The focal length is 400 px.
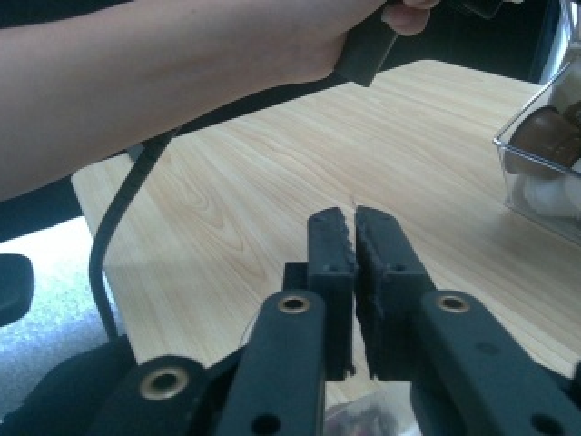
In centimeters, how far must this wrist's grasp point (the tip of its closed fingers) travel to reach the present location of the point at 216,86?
12.5

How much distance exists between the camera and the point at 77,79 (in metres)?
0.187

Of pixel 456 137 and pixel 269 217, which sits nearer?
pixel 269 217

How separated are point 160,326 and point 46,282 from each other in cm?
113.3

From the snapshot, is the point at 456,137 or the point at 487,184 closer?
the point at 487,184

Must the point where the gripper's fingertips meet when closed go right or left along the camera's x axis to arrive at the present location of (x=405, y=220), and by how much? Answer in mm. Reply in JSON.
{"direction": "right", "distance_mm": 83}

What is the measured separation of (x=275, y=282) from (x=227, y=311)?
0.130 feet

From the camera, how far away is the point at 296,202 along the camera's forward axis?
0.372m

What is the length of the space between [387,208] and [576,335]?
169 mm

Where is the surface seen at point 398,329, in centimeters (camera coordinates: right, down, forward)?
(2.2, 2.2, 7.7)

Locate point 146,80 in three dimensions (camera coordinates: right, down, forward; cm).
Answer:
(-6.8, -6.5, 19.2)

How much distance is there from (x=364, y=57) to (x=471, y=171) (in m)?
0.230

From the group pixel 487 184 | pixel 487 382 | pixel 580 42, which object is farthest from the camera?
pixel 487 184

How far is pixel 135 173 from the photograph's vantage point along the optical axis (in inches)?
10.54

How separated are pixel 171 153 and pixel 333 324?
1.484 ft

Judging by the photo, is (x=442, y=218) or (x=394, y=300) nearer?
(x=394, y=300)

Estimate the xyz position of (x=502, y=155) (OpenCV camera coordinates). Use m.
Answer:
(0.152, -0.045, 0.274)

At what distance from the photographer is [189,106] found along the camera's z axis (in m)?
0.206

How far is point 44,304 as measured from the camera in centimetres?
114.0

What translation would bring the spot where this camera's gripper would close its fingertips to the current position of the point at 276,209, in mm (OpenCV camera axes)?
(-28, -14, 256)

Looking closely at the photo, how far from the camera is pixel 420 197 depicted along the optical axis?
14.01 inches

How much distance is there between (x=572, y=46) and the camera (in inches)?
10.28

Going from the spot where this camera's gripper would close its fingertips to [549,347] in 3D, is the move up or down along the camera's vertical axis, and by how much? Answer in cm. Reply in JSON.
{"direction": "down", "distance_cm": 7.0}

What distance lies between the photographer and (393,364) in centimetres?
7.9

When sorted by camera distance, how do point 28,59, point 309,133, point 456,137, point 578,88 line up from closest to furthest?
point 28,59 < point 578,88 < point 456,137 < point 309,133

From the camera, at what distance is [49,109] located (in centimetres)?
19.1

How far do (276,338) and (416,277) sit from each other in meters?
0.031
